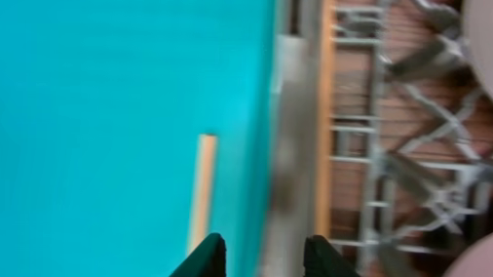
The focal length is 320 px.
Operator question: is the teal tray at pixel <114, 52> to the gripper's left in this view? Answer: yes
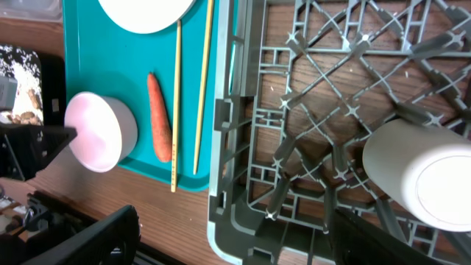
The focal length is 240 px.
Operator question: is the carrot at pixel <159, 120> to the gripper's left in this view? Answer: yes
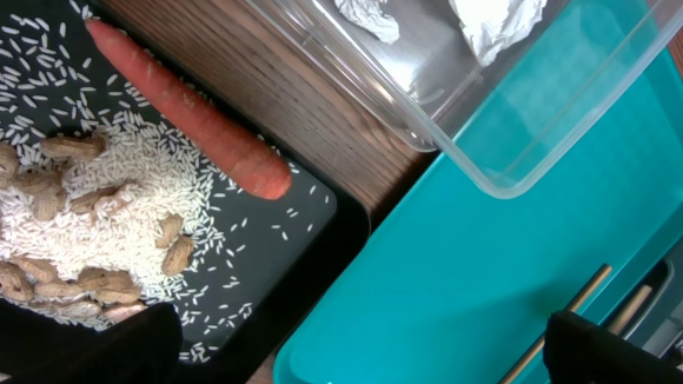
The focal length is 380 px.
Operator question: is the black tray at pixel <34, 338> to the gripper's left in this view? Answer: yes
